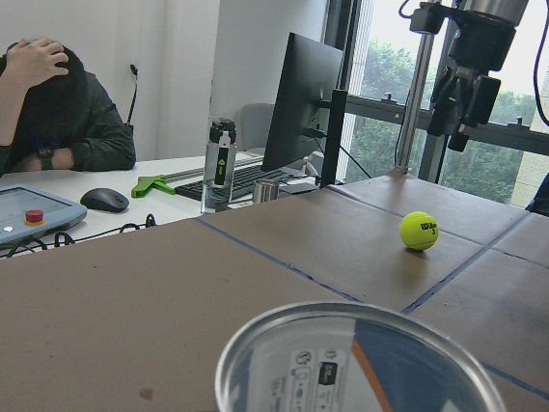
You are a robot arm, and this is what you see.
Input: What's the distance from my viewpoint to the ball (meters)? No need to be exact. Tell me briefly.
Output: Maybe 0.77 m.
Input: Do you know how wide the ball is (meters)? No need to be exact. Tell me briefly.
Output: I'd estimate 0.07 m.
